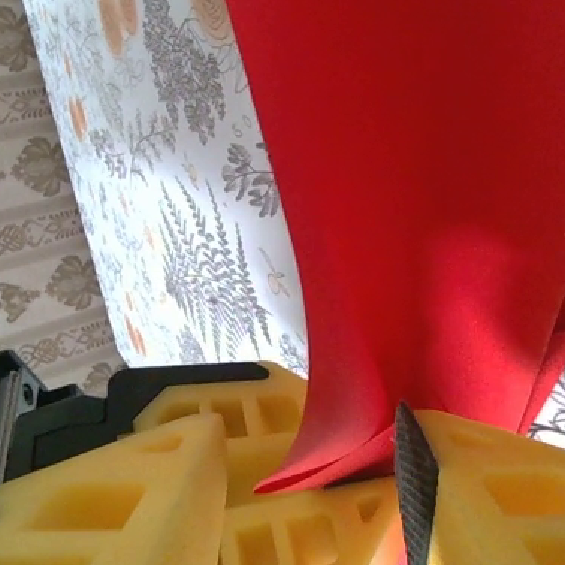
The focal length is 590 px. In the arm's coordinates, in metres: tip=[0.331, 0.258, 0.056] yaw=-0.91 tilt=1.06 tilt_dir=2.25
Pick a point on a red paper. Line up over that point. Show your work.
Red paper: pixel (447, 32)
Where the gripper would land: (422, 388)
Offset right in the picture ≈ -0.003 m
Offset up in the picture ≈ 0.060 m
Picture right, in the arm's axes = (cos(yaw), sin(yaw)) = (cos(-0.91), sin(-0.91)) = (0.614, -0.790)
Picture up, in the arm's axes = (-sin(yaw), cos(yaw)) = (0.790, 0.614)
Move = offset right * picture right + offset up * picture up = -0.003 * (0.614, -0.790) + 0.060 * (0.790, 0.614) = (0.046, 0.039) m
Target = tip + move = (0.331, 0.258) + (0.046, 0.039) = (0.377, 0.297) m
Distance to move = sqrt(0.046^2 + 0.039^2) = 0.060 m
Lined up already (within 0.02 m)? 0.060 >= 0.02, so no
